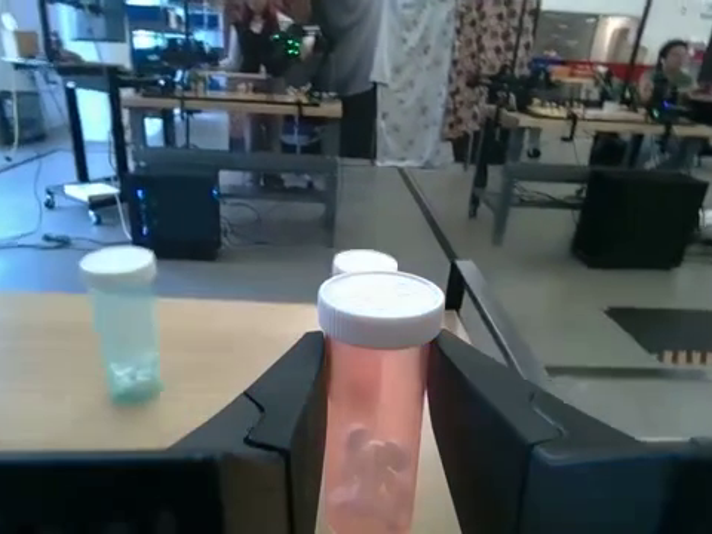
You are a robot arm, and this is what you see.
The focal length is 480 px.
Between the surface at 500,54 and the surface at 95,227, which is nearer the lens? Return JSON. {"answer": "surface at 95,227"}
Estimate the distance from the camera to the surface at 198,171. I need it in metres. Roughly is fine. Return JSON. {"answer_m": 2.7}
If I'm looking through this camera, how far away is the surface at 89,160 in metres? Roughly is fine. Return JSON. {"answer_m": 3.9}
